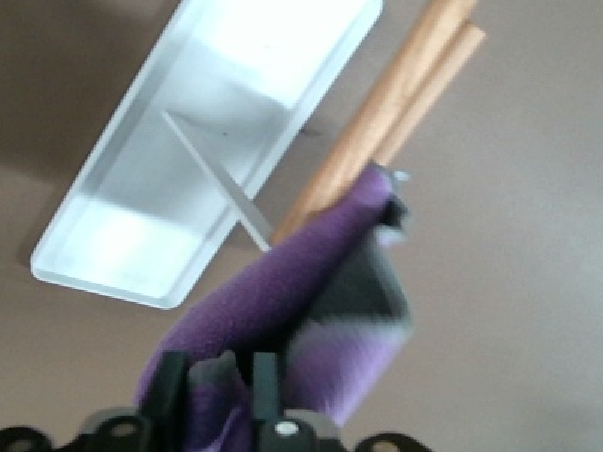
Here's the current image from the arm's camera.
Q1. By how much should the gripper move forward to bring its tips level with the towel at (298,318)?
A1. 3cm.

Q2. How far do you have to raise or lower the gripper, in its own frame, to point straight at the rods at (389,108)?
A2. Up by 9cm.

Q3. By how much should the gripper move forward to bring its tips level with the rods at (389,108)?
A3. 6cm.

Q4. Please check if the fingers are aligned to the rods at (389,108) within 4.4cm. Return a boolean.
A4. False

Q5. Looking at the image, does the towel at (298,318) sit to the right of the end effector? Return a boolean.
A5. True

